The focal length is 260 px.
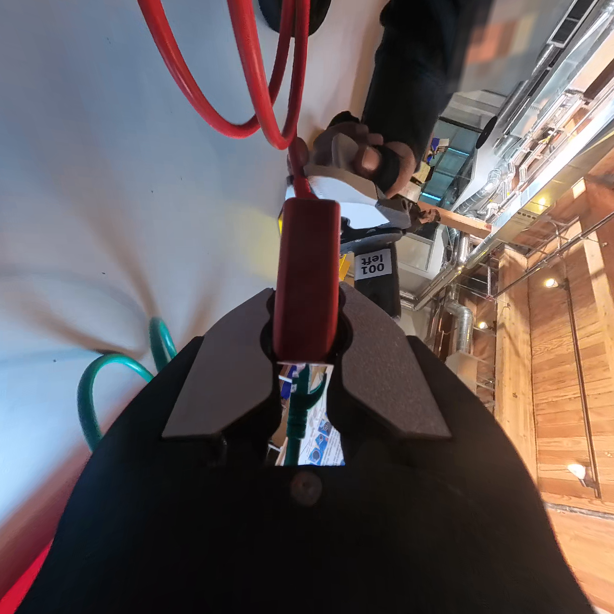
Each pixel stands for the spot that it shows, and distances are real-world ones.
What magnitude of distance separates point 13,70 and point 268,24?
18.4 cm

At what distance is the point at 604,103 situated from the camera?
2779 millimetres

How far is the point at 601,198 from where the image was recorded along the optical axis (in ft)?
9.97

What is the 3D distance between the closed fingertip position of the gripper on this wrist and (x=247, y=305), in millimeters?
43

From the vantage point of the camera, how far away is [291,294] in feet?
0.30

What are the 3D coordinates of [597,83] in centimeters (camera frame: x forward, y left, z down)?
(361.7, -408.4, -313.7)

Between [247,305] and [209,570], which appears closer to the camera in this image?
[209,570]

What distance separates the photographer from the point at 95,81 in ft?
0.34

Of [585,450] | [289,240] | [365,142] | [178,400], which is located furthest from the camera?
[585,450]

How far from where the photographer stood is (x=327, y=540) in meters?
0.04

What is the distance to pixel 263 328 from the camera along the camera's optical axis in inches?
3.79

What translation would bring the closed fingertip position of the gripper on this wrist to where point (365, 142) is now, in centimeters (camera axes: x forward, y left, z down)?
(6.9, -4.8, -12.8)

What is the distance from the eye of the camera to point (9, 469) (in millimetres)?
136

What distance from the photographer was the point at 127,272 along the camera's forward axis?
15.9 centimetres

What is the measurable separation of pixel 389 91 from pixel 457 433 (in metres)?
0.28

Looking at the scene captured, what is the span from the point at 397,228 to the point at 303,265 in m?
0.17

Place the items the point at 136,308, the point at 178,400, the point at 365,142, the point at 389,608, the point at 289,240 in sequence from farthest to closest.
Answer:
the point at 365,142, the point at 136,308, the point at 289,240, the point at 178,400, the point at 389,608

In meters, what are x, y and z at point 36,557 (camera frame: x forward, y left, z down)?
(0.181, 0.189, 0.176)

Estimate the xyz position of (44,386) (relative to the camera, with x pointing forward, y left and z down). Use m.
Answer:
(0.136, 0.138, 0.042)

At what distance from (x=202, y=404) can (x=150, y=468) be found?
1.7cm

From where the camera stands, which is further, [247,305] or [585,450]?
[585,450]

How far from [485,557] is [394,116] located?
0.29m

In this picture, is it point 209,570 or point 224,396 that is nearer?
point 209,570

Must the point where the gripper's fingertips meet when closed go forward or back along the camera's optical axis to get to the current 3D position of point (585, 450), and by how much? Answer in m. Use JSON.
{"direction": "forward", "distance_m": 2.206}

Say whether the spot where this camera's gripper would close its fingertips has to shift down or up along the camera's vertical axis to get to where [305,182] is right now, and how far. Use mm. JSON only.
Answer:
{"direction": "up", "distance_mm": 58}

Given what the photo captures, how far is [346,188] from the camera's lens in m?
0.15

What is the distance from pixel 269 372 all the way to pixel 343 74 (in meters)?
0.50
